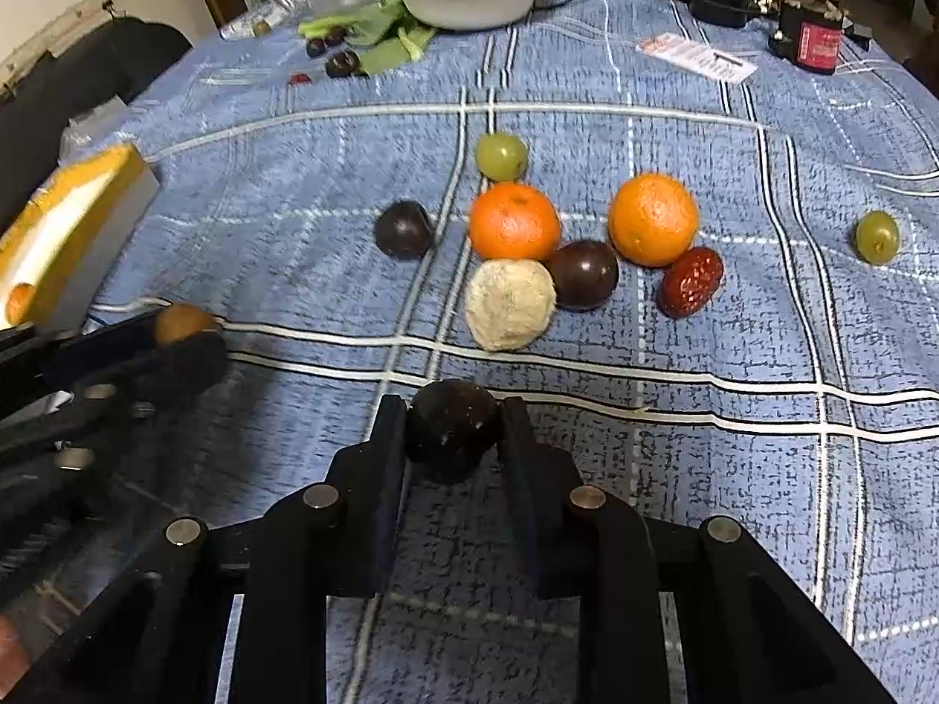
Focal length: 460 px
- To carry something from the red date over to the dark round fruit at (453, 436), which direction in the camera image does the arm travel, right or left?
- Left.
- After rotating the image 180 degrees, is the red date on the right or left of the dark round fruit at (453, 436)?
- Left.
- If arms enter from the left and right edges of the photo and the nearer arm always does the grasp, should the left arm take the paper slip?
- No.
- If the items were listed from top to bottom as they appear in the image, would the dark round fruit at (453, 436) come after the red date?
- Yes.
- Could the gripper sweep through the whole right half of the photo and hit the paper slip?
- Yes.
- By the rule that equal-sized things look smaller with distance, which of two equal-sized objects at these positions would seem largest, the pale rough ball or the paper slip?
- The pale rough ball.
